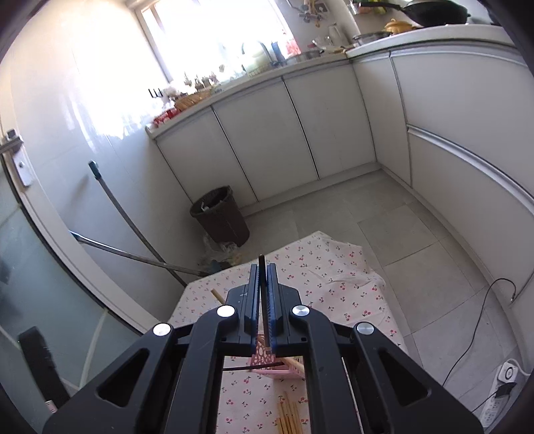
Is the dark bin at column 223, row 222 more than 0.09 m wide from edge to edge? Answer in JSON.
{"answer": true}
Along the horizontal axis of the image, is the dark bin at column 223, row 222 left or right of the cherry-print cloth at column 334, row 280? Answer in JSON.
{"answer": "left"}
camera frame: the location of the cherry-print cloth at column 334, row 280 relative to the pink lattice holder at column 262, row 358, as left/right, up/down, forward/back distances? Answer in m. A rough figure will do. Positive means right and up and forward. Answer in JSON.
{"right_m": 0.17, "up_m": 0.09, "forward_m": 0.16}
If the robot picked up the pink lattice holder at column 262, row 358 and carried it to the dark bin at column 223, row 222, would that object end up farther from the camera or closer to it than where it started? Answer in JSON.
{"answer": "farther"}
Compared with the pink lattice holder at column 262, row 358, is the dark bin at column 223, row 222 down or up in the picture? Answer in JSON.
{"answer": "up"}
